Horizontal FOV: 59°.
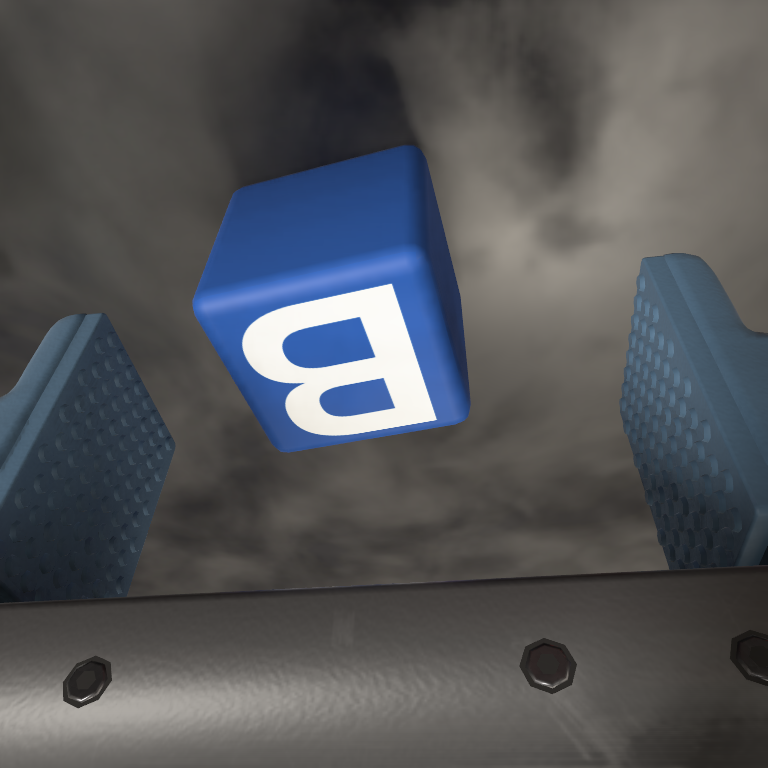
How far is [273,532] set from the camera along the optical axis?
0.836 feet

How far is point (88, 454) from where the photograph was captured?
0.372ft

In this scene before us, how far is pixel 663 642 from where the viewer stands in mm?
59

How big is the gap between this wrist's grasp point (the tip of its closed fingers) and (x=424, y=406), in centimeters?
1.5

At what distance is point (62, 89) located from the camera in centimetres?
14.1

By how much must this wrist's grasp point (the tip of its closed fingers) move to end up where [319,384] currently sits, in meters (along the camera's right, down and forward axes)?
(-0.012, 0.004, 0.004)

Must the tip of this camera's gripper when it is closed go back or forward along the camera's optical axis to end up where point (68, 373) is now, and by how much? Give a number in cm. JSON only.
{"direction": "back", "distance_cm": 2.0}

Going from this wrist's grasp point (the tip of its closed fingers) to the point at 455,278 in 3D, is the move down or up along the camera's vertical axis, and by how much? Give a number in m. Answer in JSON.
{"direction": "up", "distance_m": 0.022}

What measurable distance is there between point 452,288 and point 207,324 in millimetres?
56

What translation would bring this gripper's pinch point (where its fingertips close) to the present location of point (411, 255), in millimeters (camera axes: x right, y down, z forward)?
(6, -18, -16)

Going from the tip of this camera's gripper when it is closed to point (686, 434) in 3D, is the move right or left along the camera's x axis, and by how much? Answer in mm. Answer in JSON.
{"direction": "right", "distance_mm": 44}

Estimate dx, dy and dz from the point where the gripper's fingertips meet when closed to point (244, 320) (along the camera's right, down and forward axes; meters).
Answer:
(-0.024, -0.008, -0.007)

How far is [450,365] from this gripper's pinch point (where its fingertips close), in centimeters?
1.5

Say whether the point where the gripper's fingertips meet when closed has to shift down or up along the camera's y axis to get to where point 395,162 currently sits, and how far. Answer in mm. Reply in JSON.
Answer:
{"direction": "up", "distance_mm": 42}

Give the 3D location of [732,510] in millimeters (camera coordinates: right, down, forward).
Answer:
(42, 15, 81)

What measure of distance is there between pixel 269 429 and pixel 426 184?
0.061 meters

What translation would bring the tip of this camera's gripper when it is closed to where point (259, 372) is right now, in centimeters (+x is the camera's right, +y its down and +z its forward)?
(-2.3, 0.2, 0.2)

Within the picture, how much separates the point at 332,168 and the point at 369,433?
2.29 inches

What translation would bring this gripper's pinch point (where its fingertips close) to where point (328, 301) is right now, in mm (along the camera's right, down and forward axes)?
(-9, -11, -10)

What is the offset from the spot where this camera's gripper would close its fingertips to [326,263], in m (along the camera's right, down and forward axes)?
(-0.009, -0.017, -0.012)
